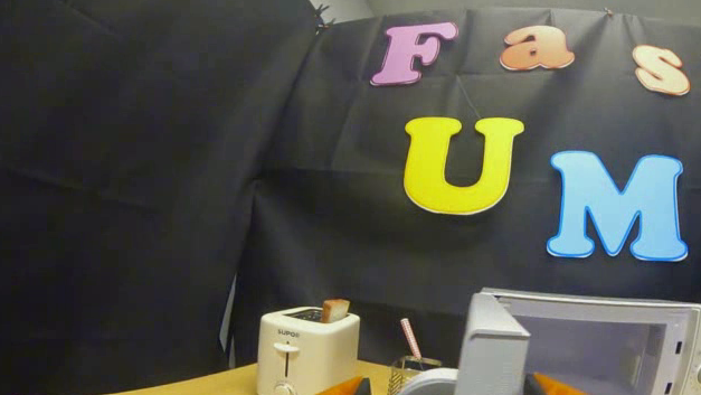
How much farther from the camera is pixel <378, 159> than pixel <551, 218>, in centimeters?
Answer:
Around 25 centimetres
